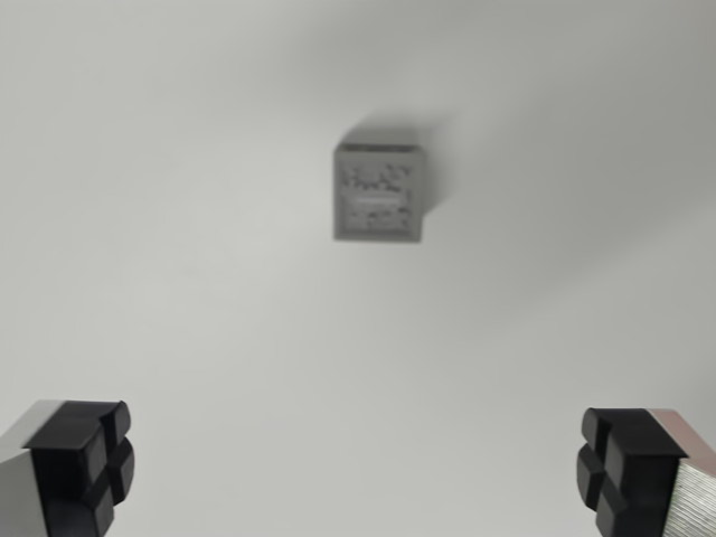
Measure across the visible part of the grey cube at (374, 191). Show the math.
Real size ≈ 5.2 cm
Edges: (335, 191), (422, 193)
Size in pixels = √((422 − 335)² + (193 − 191)²) = 87 px
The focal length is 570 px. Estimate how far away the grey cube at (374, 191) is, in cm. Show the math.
Distance from the camera = focal length × real size / size in pixels = 570 × 5.2 / 87 = 34.1 cm
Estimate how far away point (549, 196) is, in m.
0.388
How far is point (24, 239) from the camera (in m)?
0.403
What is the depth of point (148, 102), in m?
0.374
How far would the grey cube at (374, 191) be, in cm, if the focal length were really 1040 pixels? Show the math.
Distance from the camera = focal length × real size / size in pixels = 1040 × 5.2 / 87 = 62.2 cm
